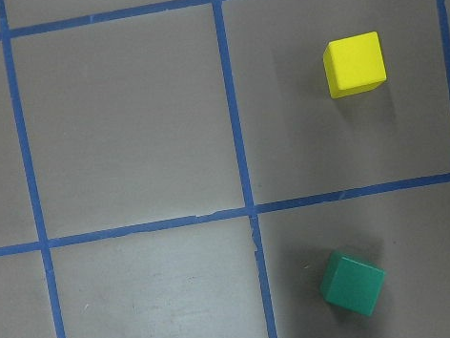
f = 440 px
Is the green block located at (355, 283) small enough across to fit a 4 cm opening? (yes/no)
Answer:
No.
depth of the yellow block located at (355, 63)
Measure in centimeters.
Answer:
44.0 cm.
